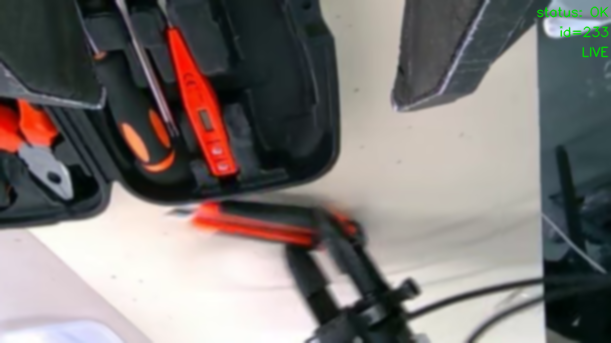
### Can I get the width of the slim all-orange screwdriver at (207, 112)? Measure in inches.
0.8 inches

